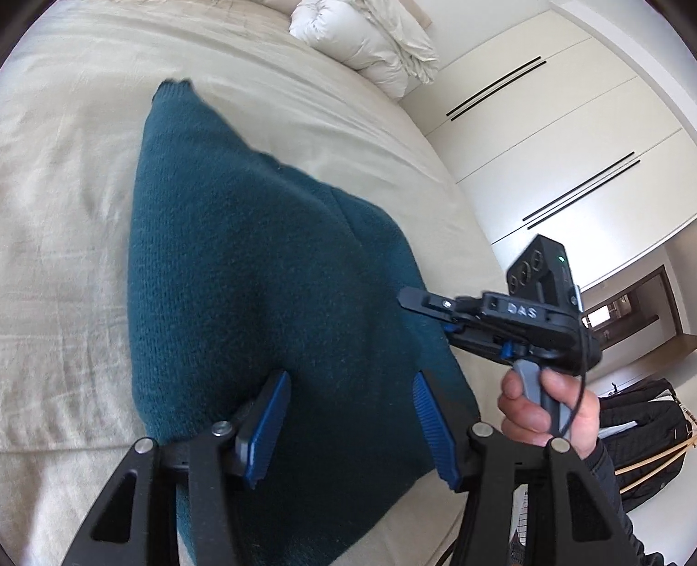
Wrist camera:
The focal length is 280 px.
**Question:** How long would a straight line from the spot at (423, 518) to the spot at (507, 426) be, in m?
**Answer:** 0.106 meters or so.

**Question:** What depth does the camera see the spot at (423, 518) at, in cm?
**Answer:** The camera is 16.8 centimeters from the spot at (423, 518).

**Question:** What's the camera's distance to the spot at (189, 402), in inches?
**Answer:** Estimated at 3.3 inches.

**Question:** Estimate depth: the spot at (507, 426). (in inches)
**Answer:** 6.6 inches.

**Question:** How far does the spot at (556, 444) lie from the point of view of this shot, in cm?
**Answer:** I'd say 5.7 centimeters.

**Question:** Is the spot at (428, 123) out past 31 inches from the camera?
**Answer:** Yes.

